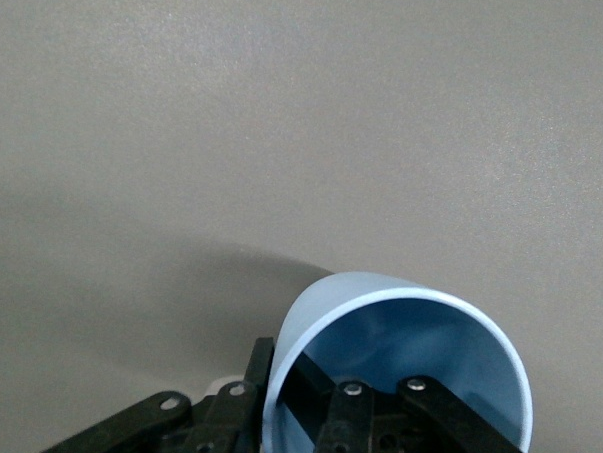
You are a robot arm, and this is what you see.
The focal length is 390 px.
Which is the more distant of the surface at column 487, row 97 and the cup @ column 414, row 333?
Answer: the surface at column 487, row 97
Report the depth value at the surface at column 11, row 378.
Answer: about 0.214 metres
Roughly how far is the cup @ column 414, row 333 from the surface at column 200, row 377 in the actual scene?
Answer: about 0.122 metres
